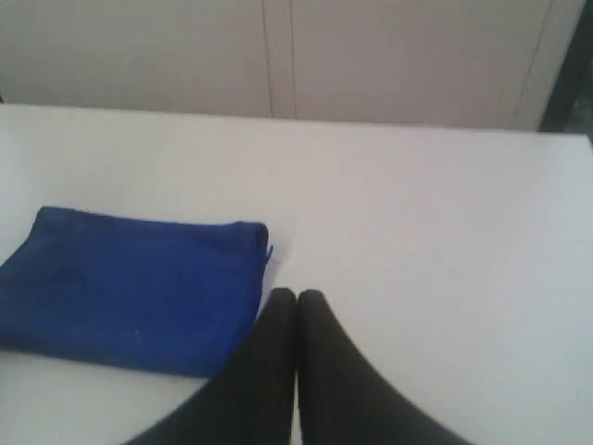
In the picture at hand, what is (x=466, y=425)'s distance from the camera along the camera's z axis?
0.376m

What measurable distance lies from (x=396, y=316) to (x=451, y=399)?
0.292 feet

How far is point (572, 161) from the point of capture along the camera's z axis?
61.8cm

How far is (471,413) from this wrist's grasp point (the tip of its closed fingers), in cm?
33.3

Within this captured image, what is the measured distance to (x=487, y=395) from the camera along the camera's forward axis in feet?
1.292

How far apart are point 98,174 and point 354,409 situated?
0.654m

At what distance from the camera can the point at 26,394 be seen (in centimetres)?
41.4

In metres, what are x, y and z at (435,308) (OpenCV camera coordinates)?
(0.141, 0.105, 0.460)

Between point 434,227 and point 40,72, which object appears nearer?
point 434,227

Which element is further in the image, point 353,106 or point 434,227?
point 353,106

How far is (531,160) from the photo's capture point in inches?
24.51

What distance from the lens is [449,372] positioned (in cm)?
41.1

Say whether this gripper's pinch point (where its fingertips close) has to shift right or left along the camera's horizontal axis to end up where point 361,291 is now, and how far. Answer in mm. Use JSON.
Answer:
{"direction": "right", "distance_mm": 70}

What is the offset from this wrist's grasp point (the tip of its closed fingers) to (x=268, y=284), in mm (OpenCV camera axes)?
(-29, 55, 372)

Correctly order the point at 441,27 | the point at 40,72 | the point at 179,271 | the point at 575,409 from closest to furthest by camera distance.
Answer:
the point at 575,409 < the point at 179,271 < the point at 441,27 < the point at 40,72

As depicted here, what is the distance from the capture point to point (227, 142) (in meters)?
0.697

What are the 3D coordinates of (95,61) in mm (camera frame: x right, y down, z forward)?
(-388, -275, 896)

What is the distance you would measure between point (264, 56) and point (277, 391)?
2.658 ft

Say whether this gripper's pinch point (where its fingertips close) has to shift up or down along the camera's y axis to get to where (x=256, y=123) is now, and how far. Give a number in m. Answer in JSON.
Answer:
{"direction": "up", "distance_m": 0.159}

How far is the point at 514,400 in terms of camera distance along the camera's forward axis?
15.36 inches

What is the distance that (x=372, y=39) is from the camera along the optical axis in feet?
2.556

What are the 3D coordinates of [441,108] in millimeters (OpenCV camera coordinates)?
(266, -172, 836)

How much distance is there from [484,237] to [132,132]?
54.0 centimetres

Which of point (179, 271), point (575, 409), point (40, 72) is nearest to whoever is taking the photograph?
point (575, 409)

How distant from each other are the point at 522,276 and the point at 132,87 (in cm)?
77.4

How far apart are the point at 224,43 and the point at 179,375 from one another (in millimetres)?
601

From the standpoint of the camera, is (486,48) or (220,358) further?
(486,48)
